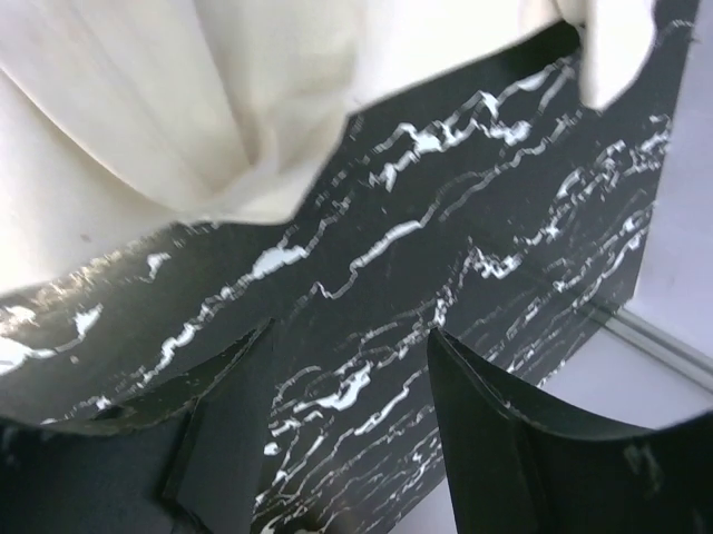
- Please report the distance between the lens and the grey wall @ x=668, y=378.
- ~52.7 cm
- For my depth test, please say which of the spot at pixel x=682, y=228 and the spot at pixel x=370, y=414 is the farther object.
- The spot at pixel x=682, y=228
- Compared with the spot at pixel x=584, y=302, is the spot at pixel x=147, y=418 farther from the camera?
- No
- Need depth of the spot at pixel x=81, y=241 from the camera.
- ~11.7 cm
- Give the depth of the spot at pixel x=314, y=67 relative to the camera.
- ~15.4 cm
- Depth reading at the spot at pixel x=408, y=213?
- ~24.0 cm
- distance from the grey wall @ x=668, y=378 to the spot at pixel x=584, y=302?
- ~18.7 cm
